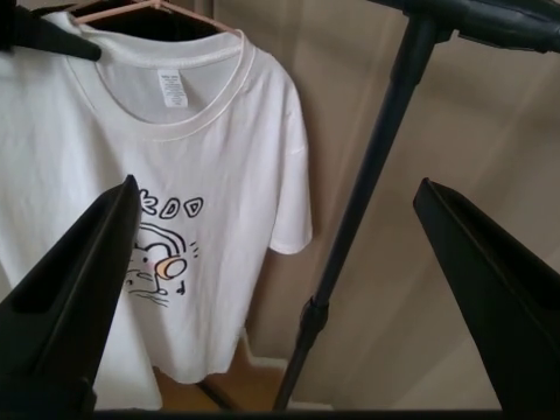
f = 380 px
The Euclidean distance from the surface at 477,195 to the surface at 265,357 measures 35.9 inches.
From the viewpoint of this photo, the surface at 265,357 is 47.8 inches away.
The surface at 307,393 and the surface at 436,282 are 28.2 inches apart.
Looking through the camera, the surface at 477,195 is about 20.5 inches away.
The range from the camera to the surface at 475,27 is 8.8 inches.
The segment joining the surface at 204,389 and the surface at 431,399 has a length of 24.5 inches.
In camera coordinates, the surface at 204,389 has a depth of 43.0 inches.
